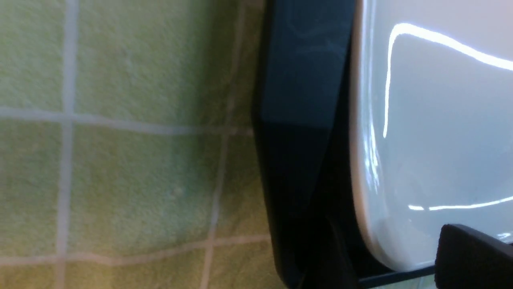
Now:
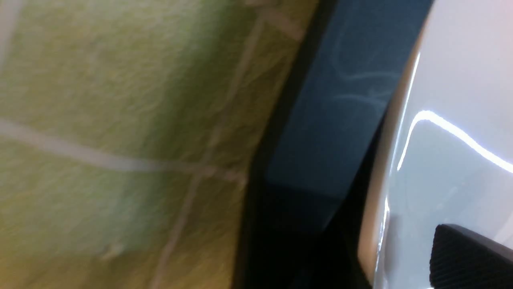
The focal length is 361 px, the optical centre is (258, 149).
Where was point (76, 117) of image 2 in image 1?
[128, 103]
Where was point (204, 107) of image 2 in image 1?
[215, 80]
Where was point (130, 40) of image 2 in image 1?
[149, 44]
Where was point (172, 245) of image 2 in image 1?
[219, 188]
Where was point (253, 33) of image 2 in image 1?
[237, 16]
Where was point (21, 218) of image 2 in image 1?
[110, 177]
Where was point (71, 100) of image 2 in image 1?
[122, 92]
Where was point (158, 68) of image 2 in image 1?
[173, 58]
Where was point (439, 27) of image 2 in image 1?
out of view
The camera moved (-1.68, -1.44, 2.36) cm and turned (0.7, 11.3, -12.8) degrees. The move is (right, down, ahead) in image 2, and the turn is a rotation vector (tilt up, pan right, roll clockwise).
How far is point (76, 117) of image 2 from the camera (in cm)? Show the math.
Same point in image 1: (128, 103)
Lens distortion: small
With the camera's turn undone = (128, 103) rotated by (-0.7, -11.3, 12.8) degrees = (56, 65)
Parallax in y = 65 - 117 = -52 px
Pixels from centre = 65 - 149 = -84 px
Depth = (focal length × move down - pixels from centre × move ahead) / parallax = (361 × (-1.44) - (-84) × 2.36) / (-52) = (-519.84 - (-198.24)) / (-52) = -321.6 / (-52) = 6.2 cm
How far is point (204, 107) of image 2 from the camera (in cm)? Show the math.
Same point in image 1: (215, 80)
Lens distortion: small
With the camera's turn undone = (215, 80) rotated by (-0.7, -11.3, 12.8) degrees = (158, 66)
Parallax in x = 158 - 204 = -46 px
Pixels from centre = 158 - 258 = -100 px
Depth = (focal length × move right - pixels from centre × move ahead) / parallax = (361 × (-1.68) - (-100) × 2.36) / (-46) = (-606.48 - (-236)) / (-46) = -370.48 / (-46) = 8.1 cm
